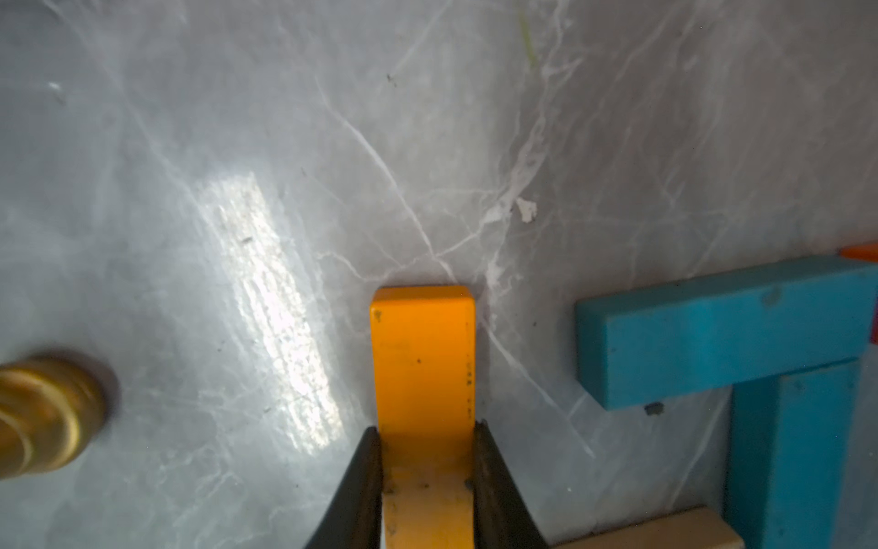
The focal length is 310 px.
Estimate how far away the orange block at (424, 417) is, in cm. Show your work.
True size ~ 2.7 cm
Endpoints: (377, 417), (473, 417)
Size in the image = 473 - 377 = 96 px
Distance = focal length * true size / size in the image = 310 * 2.7 / 96 = 8.7 cm
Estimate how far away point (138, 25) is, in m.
0.075
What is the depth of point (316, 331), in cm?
9.5
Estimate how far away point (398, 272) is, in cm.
9.4
